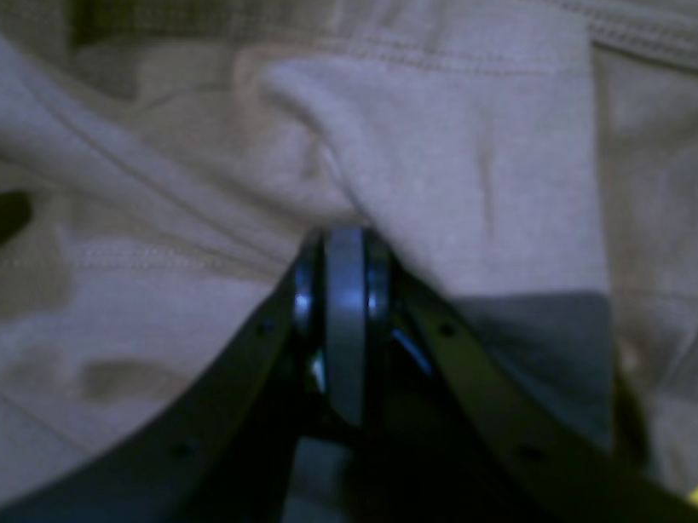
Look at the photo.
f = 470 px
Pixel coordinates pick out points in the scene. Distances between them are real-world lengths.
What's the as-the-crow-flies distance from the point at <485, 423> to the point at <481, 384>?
9mm

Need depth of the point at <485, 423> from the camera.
62mm

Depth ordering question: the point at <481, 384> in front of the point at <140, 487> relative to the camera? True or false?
False

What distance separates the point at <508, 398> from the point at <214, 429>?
41mm

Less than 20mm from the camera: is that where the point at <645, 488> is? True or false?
False

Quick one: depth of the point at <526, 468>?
55mm

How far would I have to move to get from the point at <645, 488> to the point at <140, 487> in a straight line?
56mm

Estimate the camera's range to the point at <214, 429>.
59mm

